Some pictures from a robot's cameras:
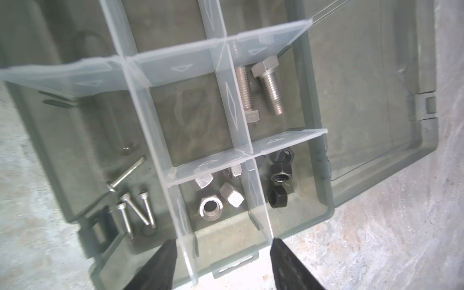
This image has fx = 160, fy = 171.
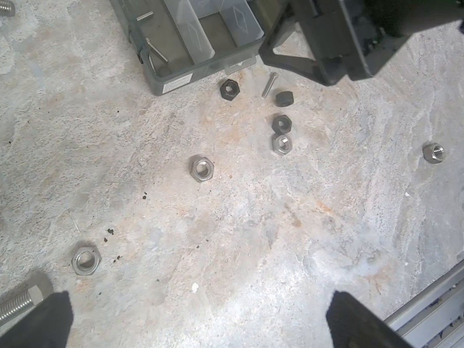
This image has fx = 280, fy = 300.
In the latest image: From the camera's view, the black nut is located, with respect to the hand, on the right.
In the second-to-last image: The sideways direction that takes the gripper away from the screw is right.
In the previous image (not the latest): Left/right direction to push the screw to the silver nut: right.
